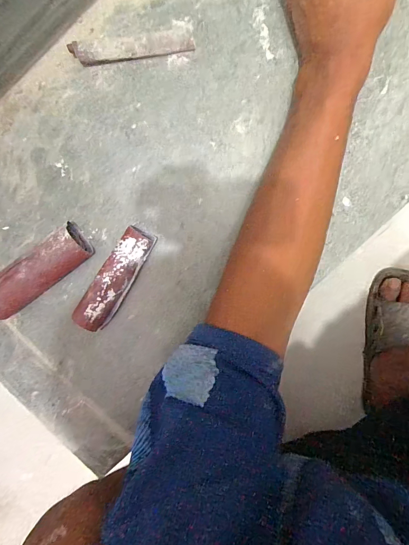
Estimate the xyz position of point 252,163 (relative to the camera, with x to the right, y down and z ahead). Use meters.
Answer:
(0.044, -0.099, 0.286)

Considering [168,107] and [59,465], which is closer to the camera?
[168,107]

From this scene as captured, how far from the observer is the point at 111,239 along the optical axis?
294 millimetres

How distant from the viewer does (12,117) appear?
0.931 feet

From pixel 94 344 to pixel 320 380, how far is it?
441 millimetres

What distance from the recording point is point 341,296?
0.576 meters

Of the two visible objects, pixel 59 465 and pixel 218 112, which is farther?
pixel 59 465

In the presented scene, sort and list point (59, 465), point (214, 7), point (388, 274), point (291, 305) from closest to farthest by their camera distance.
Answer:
point (291, 305)
point (214, 7)
point (388, 274)
point (59, 465)

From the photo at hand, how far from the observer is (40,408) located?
1.038 ft

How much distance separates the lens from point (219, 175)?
28.7 cm

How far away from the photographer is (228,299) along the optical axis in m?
0.242

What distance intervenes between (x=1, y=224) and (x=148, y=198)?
135mm

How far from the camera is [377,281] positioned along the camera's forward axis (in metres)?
0.549

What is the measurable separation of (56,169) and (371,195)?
0.933ft

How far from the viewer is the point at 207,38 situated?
0.889 feet

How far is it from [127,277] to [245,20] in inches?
9.71

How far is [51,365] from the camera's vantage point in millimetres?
311

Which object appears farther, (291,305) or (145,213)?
(145,213)

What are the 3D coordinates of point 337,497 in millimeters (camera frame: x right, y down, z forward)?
(112, 189, 275)

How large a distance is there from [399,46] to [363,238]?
0.168 metres

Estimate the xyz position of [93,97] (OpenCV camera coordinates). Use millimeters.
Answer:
(-98, -156, 277)

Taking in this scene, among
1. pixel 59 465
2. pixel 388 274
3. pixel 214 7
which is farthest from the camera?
pixel 59 465

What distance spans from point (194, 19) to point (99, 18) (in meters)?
0.084
